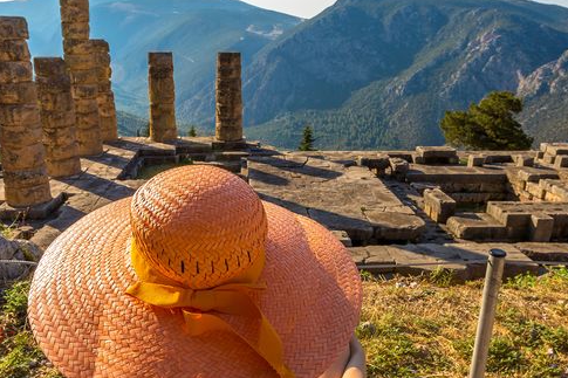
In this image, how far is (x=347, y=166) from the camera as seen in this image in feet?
43.0

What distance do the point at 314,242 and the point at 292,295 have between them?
17.8 inches

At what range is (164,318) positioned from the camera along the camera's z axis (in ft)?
4.56

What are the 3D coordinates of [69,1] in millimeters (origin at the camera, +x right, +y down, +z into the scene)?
(-6605, -5769, 14280)

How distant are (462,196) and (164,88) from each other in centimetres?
1030

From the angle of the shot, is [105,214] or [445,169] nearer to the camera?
[105,214]

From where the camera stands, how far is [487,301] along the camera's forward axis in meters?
2.98

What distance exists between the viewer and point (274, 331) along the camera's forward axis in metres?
1.33

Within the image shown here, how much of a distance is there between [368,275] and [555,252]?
173 inches

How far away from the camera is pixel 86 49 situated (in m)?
14.5

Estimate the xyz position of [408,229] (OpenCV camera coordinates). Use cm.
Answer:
(223, 74, 870)

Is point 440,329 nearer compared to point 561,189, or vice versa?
point 440,329

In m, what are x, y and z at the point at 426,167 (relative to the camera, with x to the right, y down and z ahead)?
(4.17, -0.62, 14.16)

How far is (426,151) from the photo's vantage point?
14.7 meters

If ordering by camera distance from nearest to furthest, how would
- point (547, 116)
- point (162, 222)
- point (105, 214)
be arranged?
point (162, 222) < point (105, 214) < point (547, 116)

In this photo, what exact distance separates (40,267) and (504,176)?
13.8m

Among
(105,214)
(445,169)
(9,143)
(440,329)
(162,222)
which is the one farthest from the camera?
(445,169)

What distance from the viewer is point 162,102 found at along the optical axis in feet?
54.2

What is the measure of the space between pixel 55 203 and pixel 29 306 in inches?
368

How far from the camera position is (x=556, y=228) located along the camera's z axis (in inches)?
373

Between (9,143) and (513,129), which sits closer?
(9,143)

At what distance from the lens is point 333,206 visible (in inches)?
386

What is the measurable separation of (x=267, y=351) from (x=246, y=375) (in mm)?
103
